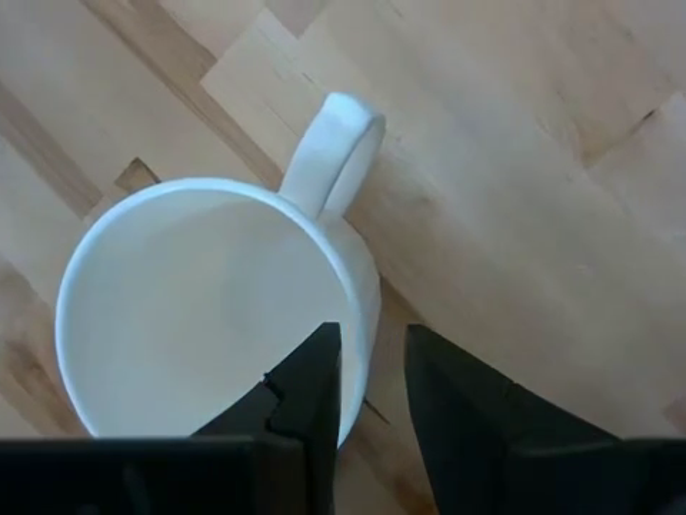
I'd like the distance from the camera to the spot at x=327, y=55.
~7.9 inches
What's nearer the camera in this picture, the spot at x=512, y=73 or the spot at x=182, y=278?
The spot at x=182, y=278
How far off is the spot at x=580, y=259 from whoever took this picture?
~7.5 inches
Checking: how far is the spot at x=63, y=368 from my camera right now?
~4.9 inches
